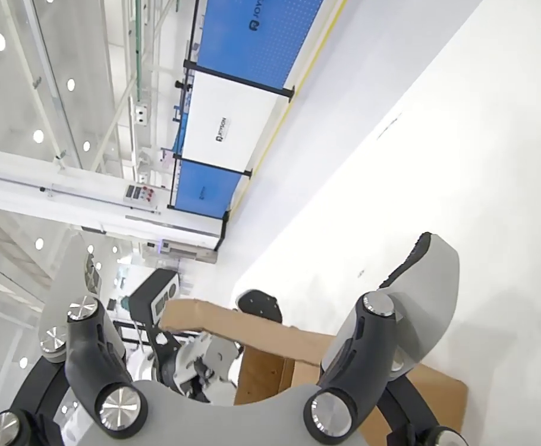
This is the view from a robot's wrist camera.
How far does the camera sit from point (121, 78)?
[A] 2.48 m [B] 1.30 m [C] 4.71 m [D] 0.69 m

[C] 4.71 m

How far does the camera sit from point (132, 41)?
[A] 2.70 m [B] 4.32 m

[B] 4.32 m

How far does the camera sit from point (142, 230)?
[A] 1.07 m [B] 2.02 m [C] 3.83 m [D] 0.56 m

[C] 3.83 m

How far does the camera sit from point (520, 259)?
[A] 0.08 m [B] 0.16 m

[B] 0.16 m

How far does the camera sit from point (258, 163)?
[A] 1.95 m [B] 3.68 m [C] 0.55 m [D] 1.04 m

[B] 3.68 m

